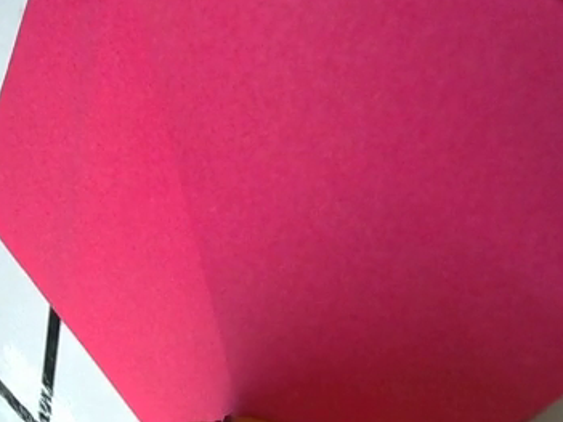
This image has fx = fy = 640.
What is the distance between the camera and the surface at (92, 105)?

The surface at (92, 105) appears at a camera distance of 9.6 cm.

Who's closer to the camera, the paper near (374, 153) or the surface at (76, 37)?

For the paper near (374, 153) versus the surface at (76, 37), closer to the camera is the paper near (374, 153).

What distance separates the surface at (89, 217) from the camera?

The camera's distance to the surface at (89, 217) comes out to 10.4 cm.

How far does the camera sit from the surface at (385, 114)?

The camera is separated from the surface at (385, 114) by 6.7 cm.

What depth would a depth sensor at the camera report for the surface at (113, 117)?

The camera sees the surface at (113, 117) at a depth of 9.4 cm.

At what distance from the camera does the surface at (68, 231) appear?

Measured from the camera, the surface at (68, 231) is 10.9 cm away.

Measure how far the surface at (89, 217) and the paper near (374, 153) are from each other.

As the crow flies, the surface at (89, 217) to the paper near (374, 153) is 5.6 cm.

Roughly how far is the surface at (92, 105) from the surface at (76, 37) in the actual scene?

distance from the surface at (92, 105) to the surface at (76, 37) is roughly 1.0 cm

